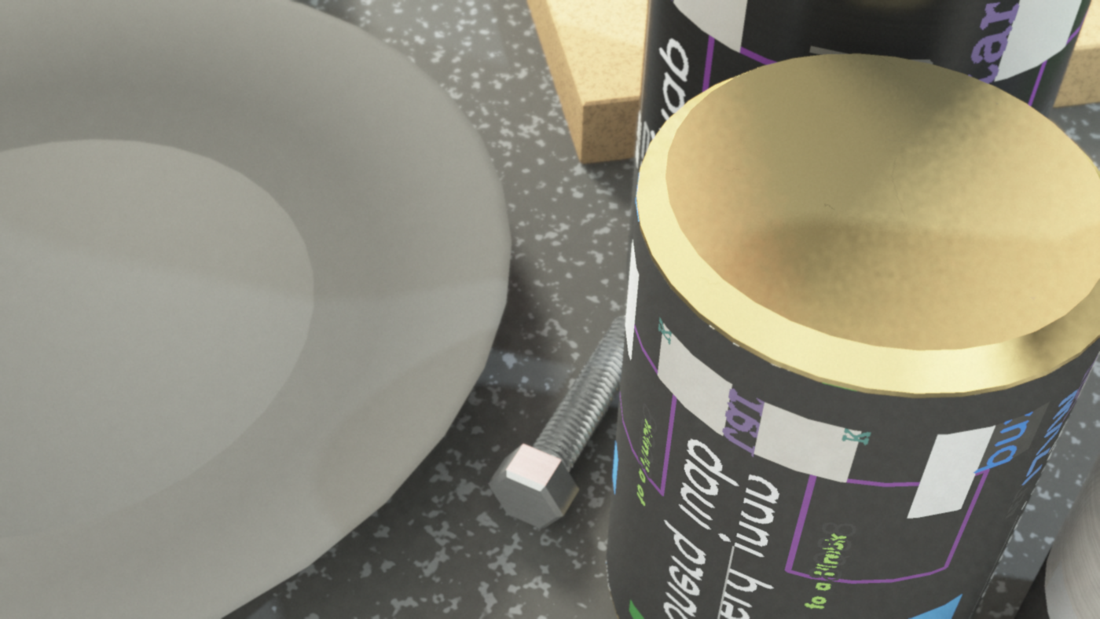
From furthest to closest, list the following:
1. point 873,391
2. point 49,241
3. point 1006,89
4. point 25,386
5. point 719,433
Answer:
point 49,241
point 25,386
point 1006,89
point 719,433
point 873,391

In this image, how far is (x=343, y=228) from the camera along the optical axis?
0.340 m

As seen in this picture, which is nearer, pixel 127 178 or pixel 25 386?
pixel 25 386

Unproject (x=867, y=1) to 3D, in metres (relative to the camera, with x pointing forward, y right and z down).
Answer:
(0.230, 0.055, -0.053)

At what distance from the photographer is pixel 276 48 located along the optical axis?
374mm

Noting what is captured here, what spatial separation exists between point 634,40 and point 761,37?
0.435ft

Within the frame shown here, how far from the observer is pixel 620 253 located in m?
0.347

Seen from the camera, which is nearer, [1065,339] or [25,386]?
[1065,339]

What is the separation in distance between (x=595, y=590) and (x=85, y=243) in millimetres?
161

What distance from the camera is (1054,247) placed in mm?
192

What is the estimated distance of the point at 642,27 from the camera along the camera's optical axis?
37.8 centimetres

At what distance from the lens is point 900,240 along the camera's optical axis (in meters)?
0.192

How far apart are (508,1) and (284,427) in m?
0.183

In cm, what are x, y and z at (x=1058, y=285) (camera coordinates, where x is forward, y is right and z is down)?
(18.7, 7.1, -0.3)

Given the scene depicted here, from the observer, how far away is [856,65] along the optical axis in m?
0.221

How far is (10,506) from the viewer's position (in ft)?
0.936

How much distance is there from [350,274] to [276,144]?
0.054 m
